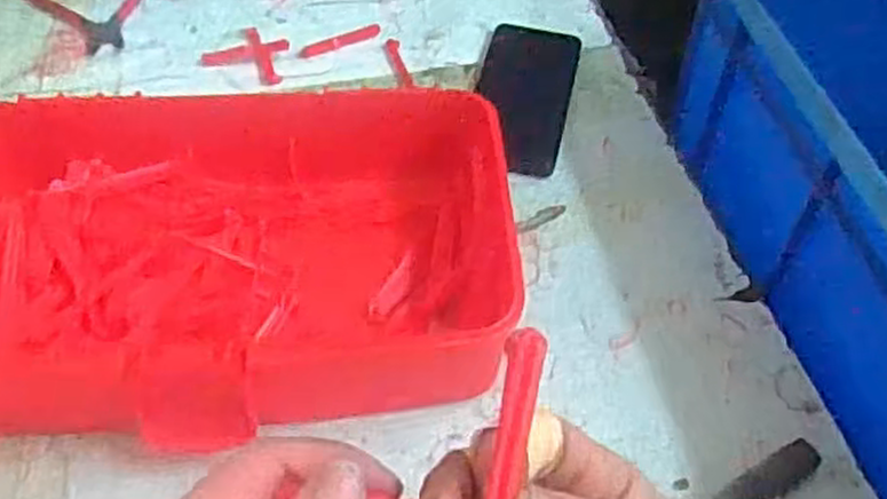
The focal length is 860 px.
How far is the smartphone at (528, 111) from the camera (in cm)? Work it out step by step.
Edge pixels: (542, 29), (511, 173)
Physical span across the line of sight ~ 12.0 cm
Apparent span = sqrt((542 - 511)**2 + (173 - 29)**2) = 147 px
Distance from the camera = focal length * physical span / apparent span = 860 * 12.0 / 147 = 70.2 cm
